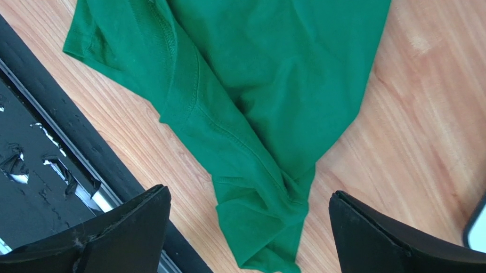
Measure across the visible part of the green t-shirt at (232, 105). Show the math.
True span: about 23.9 cm
Edges: (82, 61), (338, 137)
Span in the image = sqrt((338 - 82)^2 + (137 - 61)^2) = 267 px
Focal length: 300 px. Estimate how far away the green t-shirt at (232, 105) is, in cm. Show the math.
Distance from the camera = focal length * true span / span in the image = 300 * 23.9 / 267 = 26.9 cm
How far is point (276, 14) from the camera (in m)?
0.232
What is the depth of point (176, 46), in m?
0.216
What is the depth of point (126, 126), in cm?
29.2
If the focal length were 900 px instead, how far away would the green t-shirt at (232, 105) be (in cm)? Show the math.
Distance from the camera = focal length * true span / span in the image = 900 * 23.9 / 267 = 80.6 cm
